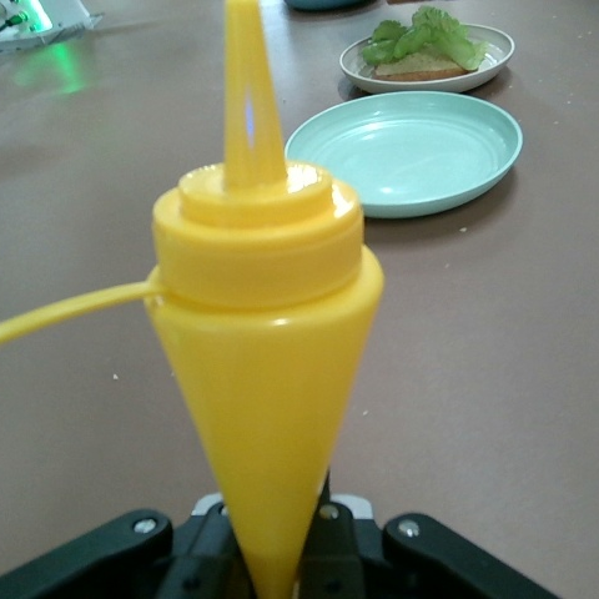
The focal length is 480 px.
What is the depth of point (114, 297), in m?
0.278
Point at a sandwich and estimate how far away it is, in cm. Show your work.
Position in the image: (429, 50)
Edges: (368, 43), (486, 43)
Size in the image = 486 - 368 = 118 px
True size ≈ 13.4 cm
Distance = focal length × true size / size in the image = 480 × 13.4 / 118 = 54.5 cm
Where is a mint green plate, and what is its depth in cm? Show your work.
Position in the image: (418, 152)
Edges: (316, 163), (522, 142)
Size in the image = √((522 - 316)² + (163 - 142)²) = 207 px
True size ≈ 17.4 cm
Distance = focal length × true size / size in the image = 480 × 17.4 / 207 = 40.3 cm
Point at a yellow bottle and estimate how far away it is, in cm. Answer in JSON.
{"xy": [271, 281], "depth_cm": 8.5}
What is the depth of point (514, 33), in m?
0.634
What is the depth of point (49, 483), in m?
0.249
